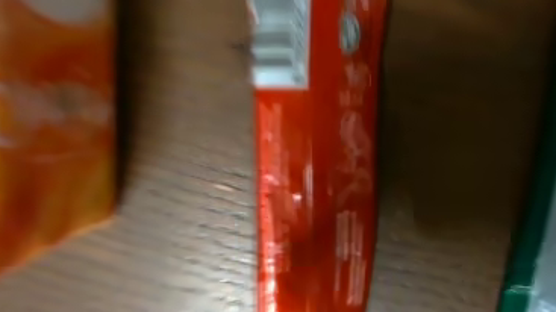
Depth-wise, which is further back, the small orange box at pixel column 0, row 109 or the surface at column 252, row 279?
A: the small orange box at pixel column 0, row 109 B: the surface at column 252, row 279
B
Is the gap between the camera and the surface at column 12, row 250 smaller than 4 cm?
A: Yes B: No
B
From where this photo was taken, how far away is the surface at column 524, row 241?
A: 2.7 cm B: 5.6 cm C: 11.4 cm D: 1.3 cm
C
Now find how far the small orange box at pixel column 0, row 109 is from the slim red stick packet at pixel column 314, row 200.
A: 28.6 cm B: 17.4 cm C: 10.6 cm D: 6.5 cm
D
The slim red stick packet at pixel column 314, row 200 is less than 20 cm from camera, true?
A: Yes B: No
A
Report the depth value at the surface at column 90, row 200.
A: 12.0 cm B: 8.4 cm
A
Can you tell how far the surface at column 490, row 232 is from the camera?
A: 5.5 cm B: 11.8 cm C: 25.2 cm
B
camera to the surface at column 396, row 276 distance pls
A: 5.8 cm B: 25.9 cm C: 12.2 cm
C
